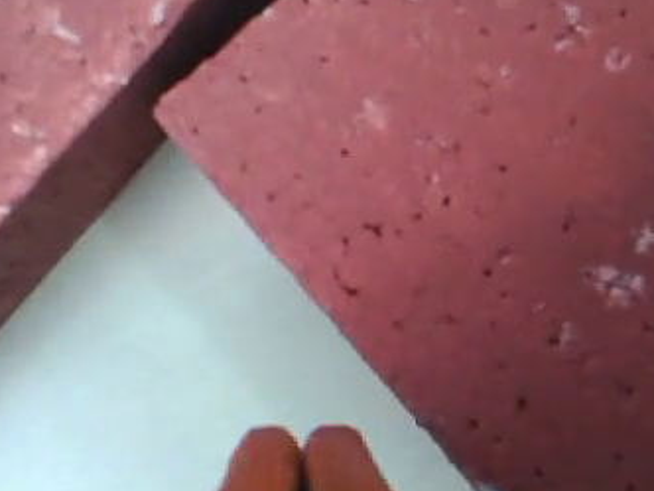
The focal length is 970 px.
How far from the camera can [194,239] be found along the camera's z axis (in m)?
0.177

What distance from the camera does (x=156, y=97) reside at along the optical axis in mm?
140

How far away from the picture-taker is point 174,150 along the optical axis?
0.176 meters

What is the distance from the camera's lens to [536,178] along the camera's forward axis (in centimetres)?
12.0

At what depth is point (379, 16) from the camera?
122 millimetres

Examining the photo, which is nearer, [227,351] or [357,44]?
[357,44]

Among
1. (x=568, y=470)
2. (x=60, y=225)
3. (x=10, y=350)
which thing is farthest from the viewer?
(x=10, y=350)

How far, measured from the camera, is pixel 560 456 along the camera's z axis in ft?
0.386

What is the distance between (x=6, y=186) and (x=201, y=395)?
0.068 meters

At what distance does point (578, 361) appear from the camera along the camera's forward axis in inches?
4.67

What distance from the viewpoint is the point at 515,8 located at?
122mm

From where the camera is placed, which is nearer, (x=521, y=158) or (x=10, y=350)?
(x=521, y=158)

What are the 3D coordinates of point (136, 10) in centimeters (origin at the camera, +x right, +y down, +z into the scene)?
(-2.4, -3.0, 12.3)

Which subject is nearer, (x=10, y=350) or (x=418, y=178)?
(x=418, y=178)

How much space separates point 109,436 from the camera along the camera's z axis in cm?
17.6

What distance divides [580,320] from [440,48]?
3.8cm

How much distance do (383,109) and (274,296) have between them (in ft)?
0.216

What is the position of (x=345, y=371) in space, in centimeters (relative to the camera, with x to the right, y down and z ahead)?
(0.3, 2.3, 17.8)

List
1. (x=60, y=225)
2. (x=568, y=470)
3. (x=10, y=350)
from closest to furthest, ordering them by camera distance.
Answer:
1. (x=568, y=470)
2. (x=60, y=225)
3. (x=10, y=350)

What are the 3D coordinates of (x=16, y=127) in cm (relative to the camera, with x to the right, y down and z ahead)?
(-3.9, -1.5, 12.2)

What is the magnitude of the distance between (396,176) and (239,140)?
0.066 ft

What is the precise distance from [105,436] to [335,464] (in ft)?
0.276
